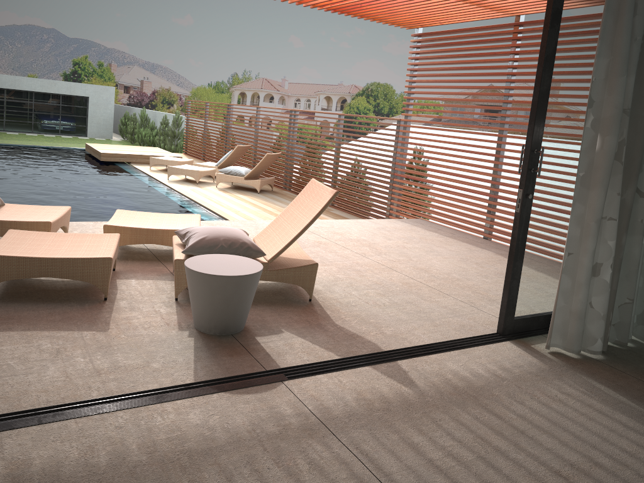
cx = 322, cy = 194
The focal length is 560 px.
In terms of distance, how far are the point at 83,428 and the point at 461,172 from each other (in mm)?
14452

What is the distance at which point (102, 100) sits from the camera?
29392mm

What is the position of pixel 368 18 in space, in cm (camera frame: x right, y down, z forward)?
(67, -251, 790)

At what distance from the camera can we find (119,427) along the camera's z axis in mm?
2241

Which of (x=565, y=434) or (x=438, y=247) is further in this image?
(x=438, y=247)

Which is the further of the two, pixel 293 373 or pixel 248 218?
pixel 248 218

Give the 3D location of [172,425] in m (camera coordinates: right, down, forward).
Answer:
(-0.62, 0.95, 2.30)

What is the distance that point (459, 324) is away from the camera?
3914 mm

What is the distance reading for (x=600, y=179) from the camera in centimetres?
334

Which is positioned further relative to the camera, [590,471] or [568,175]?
[568,175]

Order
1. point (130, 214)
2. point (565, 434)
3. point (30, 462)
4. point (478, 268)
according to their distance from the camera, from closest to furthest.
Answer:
point (30, 462), point (565, 434), point (130, 214), point (478, 268)

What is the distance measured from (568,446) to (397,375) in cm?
87

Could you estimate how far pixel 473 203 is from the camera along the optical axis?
24.3 feet

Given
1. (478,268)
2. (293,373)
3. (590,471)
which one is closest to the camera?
(590,471)

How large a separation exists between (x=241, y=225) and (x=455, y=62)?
373 cm

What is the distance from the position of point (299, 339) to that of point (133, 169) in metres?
10.5

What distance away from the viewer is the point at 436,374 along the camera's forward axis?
303cm

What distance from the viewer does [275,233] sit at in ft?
14.3

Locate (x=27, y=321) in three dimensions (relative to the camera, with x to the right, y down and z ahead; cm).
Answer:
(-170, 73, 321)

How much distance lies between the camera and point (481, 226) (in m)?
7.22

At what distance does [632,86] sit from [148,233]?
3.67m

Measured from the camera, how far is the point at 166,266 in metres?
4.57

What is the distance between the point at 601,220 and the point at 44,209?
14.7ft
